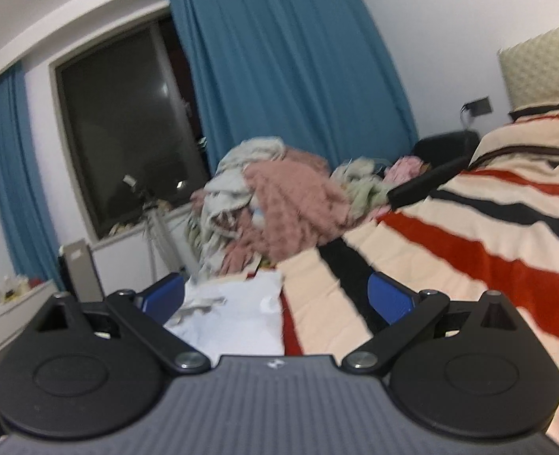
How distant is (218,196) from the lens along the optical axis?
1.376 meters

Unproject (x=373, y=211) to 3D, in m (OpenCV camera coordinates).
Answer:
(0.453, -0.074, 1.369)

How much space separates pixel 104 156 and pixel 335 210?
1.642 m

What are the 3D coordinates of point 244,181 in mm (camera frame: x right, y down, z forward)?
(-161, -210, 1337)

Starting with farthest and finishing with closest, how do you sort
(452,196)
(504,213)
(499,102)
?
1. (499,102)
2. (452,196)
3. (504,213)

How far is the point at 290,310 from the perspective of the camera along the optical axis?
0.577 meters

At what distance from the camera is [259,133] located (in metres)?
1.761

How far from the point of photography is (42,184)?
1634 millimetres

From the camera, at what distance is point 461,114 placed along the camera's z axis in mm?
1395

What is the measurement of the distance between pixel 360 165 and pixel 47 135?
2243mm

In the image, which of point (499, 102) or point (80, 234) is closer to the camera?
point (499, 102)

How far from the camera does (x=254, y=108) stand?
173.1 centimetres

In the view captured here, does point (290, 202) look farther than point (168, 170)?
No

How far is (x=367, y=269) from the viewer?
628 mm

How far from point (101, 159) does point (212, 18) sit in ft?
4.152

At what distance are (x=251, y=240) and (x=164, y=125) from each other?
3.643 feet

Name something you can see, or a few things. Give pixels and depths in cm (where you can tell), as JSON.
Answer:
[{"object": "headboard", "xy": [549, 71]}, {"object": "dark window", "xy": [122, 126]}, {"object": "striped bed cover", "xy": [489, 245], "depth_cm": 47.4}]

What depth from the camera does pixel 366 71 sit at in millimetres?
1783
